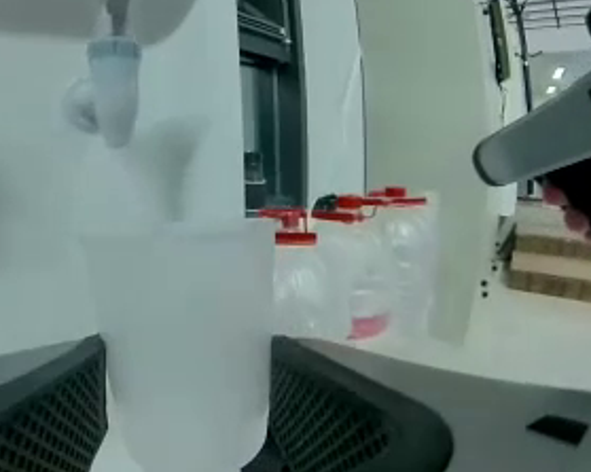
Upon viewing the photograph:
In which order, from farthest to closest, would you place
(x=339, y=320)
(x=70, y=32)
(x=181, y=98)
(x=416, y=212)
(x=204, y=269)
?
(x=416, y=212)
(x=339, y=320)
(x=181, y=98)
(x=70, y=32)
(x=204, y=269)

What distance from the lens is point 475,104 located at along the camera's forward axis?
943mm

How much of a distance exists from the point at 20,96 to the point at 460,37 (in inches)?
46.37

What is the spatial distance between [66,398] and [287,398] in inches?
2.30

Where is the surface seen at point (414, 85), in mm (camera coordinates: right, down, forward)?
(420, -482, 1036)

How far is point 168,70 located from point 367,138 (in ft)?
3.617

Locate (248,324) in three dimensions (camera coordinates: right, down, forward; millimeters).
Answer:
(-12, 24, 87)

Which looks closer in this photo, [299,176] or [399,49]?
[399,49]

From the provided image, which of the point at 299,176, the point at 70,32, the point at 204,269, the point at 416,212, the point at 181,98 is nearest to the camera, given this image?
the point at 204,269

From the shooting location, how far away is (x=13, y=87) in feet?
0.328

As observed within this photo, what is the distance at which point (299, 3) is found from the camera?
1.171 metres

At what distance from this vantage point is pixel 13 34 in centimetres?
9.1

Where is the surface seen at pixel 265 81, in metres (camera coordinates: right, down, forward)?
(-0.102, -0.678, 1.323)

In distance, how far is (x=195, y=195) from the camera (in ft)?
0.619

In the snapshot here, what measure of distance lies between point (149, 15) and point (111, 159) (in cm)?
8.6

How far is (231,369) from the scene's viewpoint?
0.085 meters

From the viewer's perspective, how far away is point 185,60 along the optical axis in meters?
0.161

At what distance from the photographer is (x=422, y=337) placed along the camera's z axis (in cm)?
113.5

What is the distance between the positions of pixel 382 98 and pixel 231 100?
1059mm

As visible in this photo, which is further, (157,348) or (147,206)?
(147,206)

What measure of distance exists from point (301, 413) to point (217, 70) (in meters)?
0.180

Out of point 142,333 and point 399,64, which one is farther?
point 399,64

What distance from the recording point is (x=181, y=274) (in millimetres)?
71
